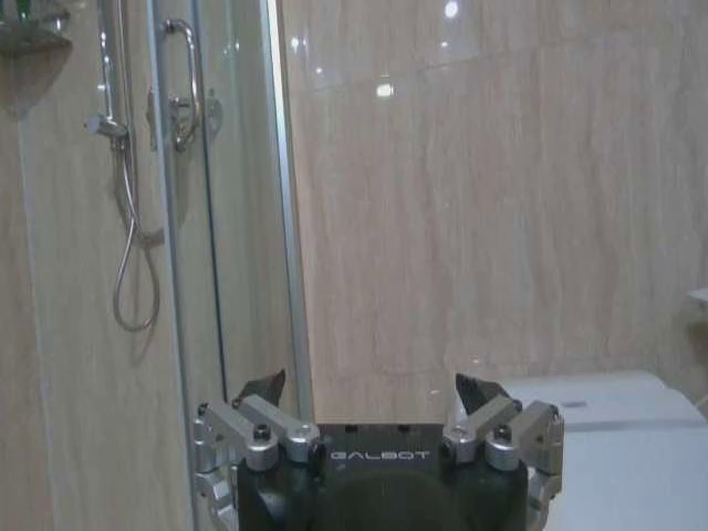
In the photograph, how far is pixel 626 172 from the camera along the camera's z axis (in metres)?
0.869

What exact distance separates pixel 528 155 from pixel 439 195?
23.3cm

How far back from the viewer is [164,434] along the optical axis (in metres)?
1.048

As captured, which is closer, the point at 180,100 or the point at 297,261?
the point at 180,100

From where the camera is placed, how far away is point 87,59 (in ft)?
3.476

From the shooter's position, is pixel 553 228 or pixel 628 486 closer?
pixel 628 486

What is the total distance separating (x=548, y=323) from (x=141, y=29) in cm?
126.3

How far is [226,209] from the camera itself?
654mm

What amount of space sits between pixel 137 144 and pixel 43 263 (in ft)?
1.405

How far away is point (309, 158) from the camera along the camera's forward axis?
1.002m

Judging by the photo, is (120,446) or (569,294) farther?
(120,446)

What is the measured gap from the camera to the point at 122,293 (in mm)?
1058

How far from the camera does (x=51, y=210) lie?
1.092m

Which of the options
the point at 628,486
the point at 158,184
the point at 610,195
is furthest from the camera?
the point at 158,184

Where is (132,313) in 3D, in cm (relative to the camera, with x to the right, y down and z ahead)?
(-66.5, 9.8, 105.5)

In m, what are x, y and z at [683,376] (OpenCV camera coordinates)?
(0.776, 0.191, 0.841)

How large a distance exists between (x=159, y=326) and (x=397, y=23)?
3.039 feet

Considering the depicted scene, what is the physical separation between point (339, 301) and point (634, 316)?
2.417 feet

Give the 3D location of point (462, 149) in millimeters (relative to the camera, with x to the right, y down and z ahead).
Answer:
(275, -233, 929)

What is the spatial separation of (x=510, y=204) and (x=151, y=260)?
39.61 inches

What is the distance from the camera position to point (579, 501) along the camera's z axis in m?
0.515

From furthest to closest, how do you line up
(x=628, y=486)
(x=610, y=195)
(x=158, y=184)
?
(x=158, y=184) → (x=610, y=195) → (x=628, y=486)

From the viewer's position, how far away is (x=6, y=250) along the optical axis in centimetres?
105.0
